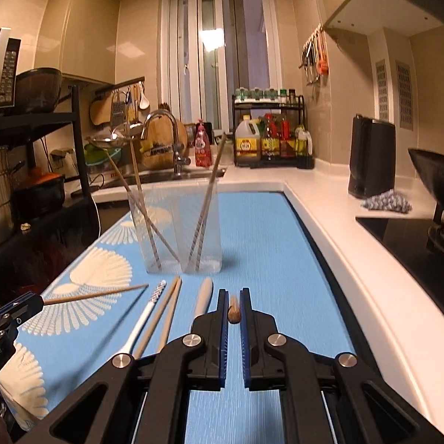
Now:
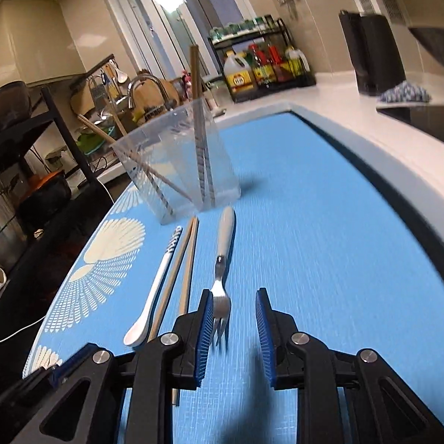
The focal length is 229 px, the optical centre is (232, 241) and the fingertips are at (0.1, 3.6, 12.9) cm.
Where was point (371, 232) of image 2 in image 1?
[316, 327]
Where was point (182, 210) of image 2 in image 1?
[168, 265]
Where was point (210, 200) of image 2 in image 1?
[195, 264]
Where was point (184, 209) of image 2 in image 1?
[170, 265]
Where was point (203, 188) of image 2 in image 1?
[192, 254]
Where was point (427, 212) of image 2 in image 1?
[363, 321]
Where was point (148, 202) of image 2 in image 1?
[140, 245]
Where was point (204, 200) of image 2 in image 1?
[190, 262]
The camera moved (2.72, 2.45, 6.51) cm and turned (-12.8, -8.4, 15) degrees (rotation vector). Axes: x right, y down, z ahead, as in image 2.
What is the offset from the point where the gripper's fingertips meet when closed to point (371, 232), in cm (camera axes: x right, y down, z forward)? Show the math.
Match in image 1: (316, 327)
Lens distortion: too large to triangulate
Estimated depth: about 19.1 cm
Right of the camera: about 13.4 cm
Down from the camera: about -0.9 cm
Offset = (right, down, depth) - fingertips = (13.4, -0.9, 19.1) - (0.1, 3.6, 12.9) = (13.3, -4.5, 6.2) cm
Between the fingers? no
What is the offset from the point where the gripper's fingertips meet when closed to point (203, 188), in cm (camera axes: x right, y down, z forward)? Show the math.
Match in image 1: (192, 254)
Lens distortion: too large to triangulate
Estimated depth: about 31.8 cm
Right of the camera: about -4.2 cm
Down from the camera: about -7.5 cm
Offset = (right, down, depth) - fingertips = (-4.2, -7.5, 31.8) - (0.1, 3.6, 12.9) = (-4.3, -11.1, 18.9) cm
Between the fingers? no
